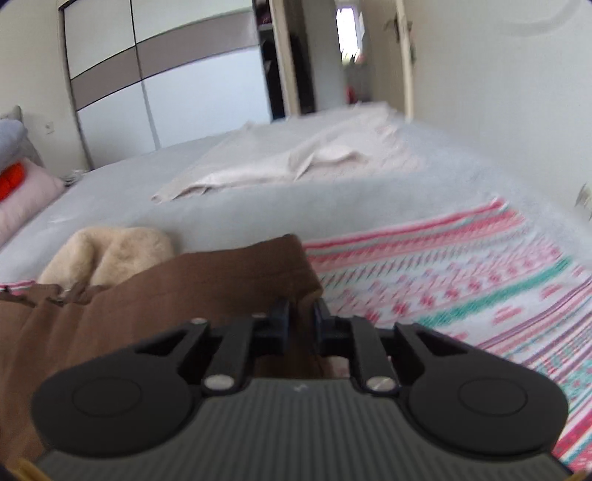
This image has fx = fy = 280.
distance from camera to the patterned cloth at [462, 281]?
23.5 cm.
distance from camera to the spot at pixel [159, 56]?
139.8 cm.
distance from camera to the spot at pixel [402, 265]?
27.1 cm.
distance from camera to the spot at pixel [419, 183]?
42.5 cm.
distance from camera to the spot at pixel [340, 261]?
29.4 cm.
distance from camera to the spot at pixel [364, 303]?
23.8 cm.
